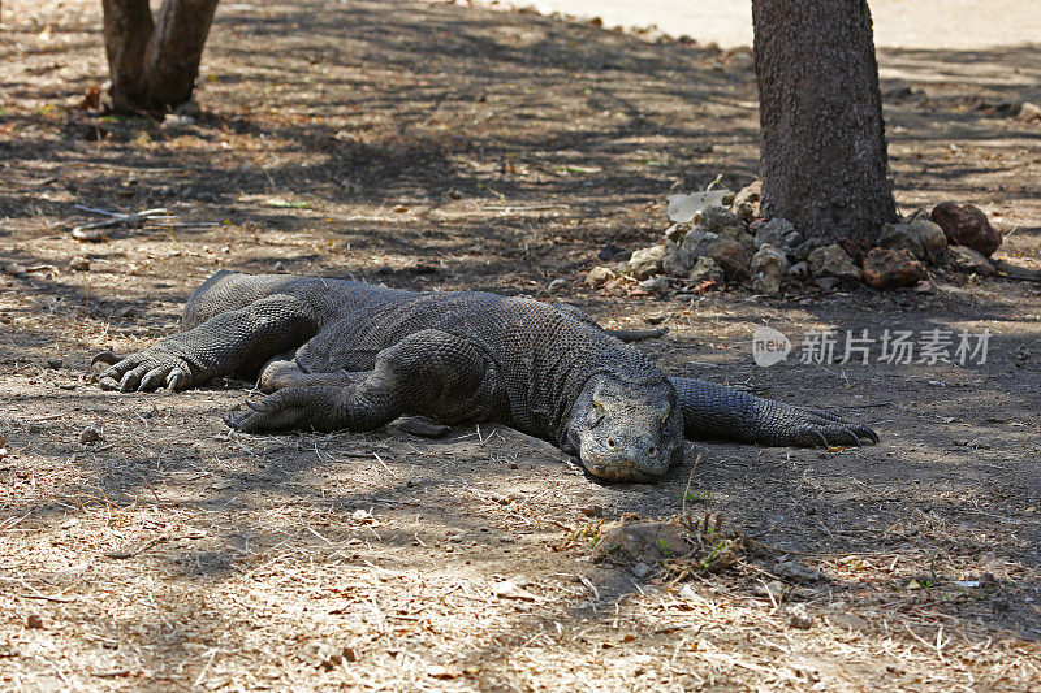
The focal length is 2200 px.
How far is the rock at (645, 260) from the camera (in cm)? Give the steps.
Edges: (627, 263), (663, 263)
True span ≈ 22.2 cm
Span in pixels = 663 - 627 = 36 px
Distance from the camera = focal length × true span / span in pixels = 2200 × 22.2 / 36 = 1356.7 cm
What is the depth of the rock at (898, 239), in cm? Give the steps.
Edges: (878, 239), (925, 254)
True span ≈ 29.3 cm
Span in pixels = √((925 - 878)² + (254 - 239)²) = 49 px
Distance from the camera = focal length × true span / span in pixels = 2200 × 29.3 / 49 = 1315.5 cm
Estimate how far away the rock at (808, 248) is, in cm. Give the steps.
Edges: (793, 261), (823, 240)
True span ≈ 22.2 cm
Span in pixels = √((823 - 793)² + (261 - 240)²) = 37 px
Distance from the camera = focal length × true span / span in pixels = 2200 × 22.2 / 37 = 1320.0 cm
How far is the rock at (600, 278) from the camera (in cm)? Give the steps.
Edges: (586, 284), (611, 268)
True span ≈ 18.0 cm
Span in pixels = √((611 - 586)² + (284 - 268)²) = 30 px
Distance from the camera = focal length × true span / span in pixels = 2200 × 18.0 / 30 = 1320.0 cm
